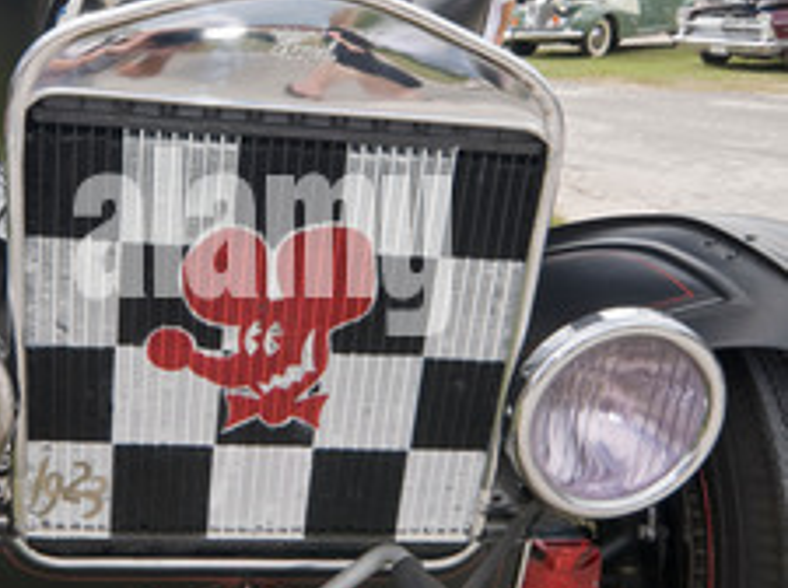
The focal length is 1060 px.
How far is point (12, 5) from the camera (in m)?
1.984
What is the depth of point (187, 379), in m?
1.167
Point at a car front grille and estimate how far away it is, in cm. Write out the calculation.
Pixel: (260, 330)
Opposite edges: (22, 372), (527, 267)
Size in the image = sqrt((527 - 22)^2 + (372 - 267)^2) = 516 px
Physical size: about 56.3 cm
Distance from the camera = focal length * physical size / size in the image = 1060 * 56.3 / 516 = 115.7 cm
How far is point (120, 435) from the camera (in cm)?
117.9
